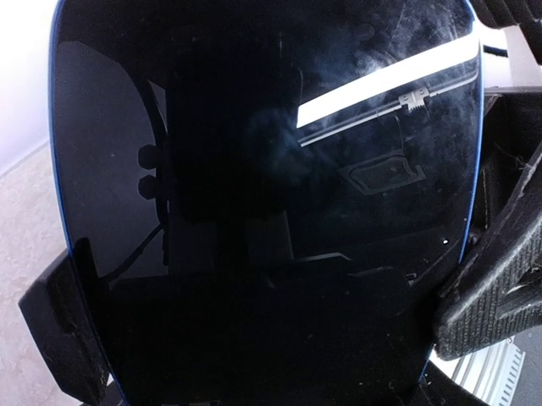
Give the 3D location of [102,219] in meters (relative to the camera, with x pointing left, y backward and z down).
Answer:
(0.027, -0.043, 0.003)

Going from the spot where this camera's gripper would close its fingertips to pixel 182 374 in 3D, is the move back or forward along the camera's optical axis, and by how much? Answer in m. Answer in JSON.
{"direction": "back", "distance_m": 0.044}

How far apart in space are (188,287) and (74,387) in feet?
0.129

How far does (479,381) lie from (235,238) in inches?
18.11

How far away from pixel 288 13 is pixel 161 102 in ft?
0.073

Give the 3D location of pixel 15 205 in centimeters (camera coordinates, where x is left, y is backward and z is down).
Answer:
(38.9, -33.8, 0.4)

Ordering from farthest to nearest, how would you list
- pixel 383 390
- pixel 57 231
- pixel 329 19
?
pixel 57 231
pixel 383 390
pixel 329 19

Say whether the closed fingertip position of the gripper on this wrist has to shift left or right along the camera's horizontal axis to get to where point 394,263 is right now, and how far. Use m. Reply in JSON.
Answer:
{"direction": "right", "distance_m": 0.020}

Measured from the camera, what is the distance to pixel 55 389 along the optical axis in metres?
0.225

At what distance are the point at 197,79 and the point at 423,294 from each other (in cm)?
5.4

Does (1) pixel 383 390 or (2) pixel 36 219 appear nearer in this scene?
(1) pixel 383 390

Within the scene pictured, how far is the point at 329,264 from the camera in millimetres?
47

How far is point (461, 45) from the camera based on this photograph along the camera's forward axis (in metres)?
0.040

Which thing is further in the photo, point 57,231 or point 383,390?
point 57,231

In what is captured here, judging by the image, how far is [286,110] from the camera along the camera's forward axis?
41 millimetres

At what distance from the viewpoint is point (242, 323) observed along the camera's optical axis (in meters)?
0.049

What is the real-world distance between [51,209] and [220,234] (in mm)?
433

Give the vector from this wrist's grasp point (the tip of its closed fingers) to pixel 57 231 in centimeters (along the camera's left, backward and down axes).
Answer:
(29.2, -23.9, -1.3)

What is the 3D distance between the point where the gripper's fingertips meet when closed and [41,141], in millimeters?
561

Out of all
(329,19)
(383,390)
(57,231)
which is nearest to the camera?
(329,19)

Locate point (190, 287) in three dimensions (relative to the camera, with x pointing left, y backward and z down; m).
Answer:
(0.013, -0.046, 0.014)

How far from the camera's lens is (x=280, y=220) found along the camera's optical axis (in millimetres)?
45

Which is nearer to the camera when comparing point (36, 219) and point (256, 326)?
point (256, 326)

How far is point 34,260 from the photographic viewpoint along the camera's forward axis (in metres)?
0.303

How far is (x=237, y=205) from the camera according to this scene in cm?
4.3

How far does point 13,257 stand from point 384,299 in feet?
1.473

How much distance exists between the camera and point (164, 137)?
0.040m
